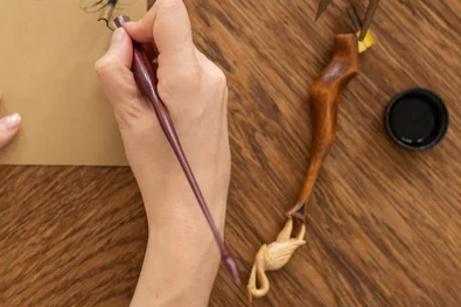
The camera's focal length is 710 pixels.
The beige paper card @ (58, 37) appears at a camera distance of 19 in.
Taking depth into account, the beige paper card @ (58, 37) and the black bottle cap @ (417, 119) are 10 in apart.
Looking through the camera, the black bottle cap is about 19 in away.
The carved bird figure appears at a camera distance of 18 in.
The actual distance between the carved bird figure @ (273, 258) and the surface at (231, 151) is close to 3 in.
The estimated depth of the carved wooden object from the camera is 18 in.
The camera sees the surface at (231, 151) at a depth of 19 in.
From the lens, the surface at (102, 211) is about 19 in away.
